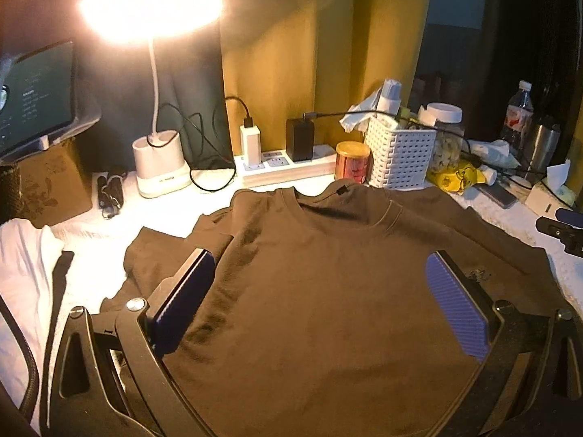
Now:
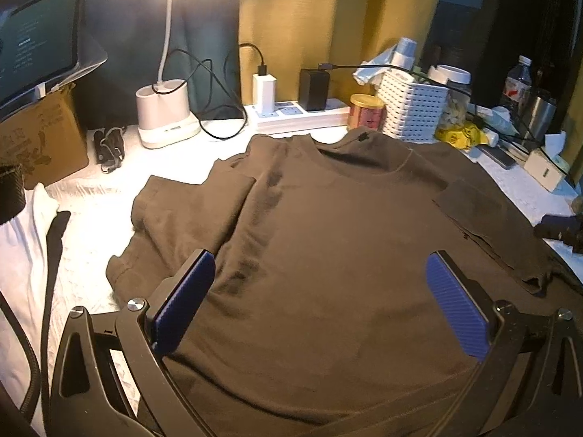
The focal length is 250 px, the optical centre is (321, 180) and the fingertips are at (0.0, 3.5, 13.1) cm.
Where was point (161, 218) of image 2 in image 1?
[147, 269]
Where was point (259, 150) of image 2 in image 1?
[240, 206]
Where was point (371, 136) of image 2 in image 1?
[351, 189]
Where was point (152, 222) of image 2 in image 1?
[139, 272]
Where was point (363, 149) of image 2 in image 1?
[342, 203]
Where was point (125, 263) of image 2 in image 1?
[116, 305]
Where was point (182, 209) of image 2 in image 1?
[166, 262]
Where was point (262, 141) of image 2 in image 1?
[243, 196]
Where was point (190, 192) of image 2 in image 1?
[175, 246]
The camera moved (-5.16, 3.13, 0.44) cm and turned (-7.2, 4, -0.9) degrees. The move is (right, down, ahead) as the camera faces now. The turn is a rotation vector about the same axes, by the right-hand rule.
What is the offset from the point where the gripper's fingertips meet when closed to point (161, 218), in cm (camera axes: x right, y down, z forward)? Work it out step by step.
In image 1: (147, 269)
Lens distortion: too large to triangulate
Depth by eye ≈ 20.9 cm
Right of the camera ≈ -15.9 cm
Down from the camera ≈ 3.8 cm
From the fingertips = (right, down, depth) - fingertips = (-15.9, 3.8, 20.9) - (0.0, 3.5, 13.1) = (-15.9, 0.3, 7.8) cm
Between the fingers? no
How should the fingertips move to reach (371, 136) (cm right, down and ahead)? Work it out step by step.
In image 1: (351, 189)
Lens distortion: small
With the camera's turn undone = (351, 189) rotated by (7.2, -4, 0.9) degrees = (334, 158)
Disparity in x = 334 - 371 = -37 px
Pixels from centre = 334 - 321 = 13 px
Depth = (focal length · move right - pixels from centre · move ahead) / disparity = (250 · (-5.16) - 13 · 0.44) / (-37) = (-1290 - 5.72) / (-37) = -1295.72 / (-37) = 35.0 cm
Right of the camera = (x - centre x) · depth / focal length = (371 - 321) · 35.0 / 250 = 7.0 cm
Down from the camera = (y - centre y) · depth / focal length = (136 - 180) · 35.0 / 250 = -6.2 cm
From the fingertips = (right, down, depth) - fingertips = (7.0, -6.2, 35.0) - (0.0, 3.5, 13.1) = (7.0, -9.7, 21.9) cm
Between the fingers? no
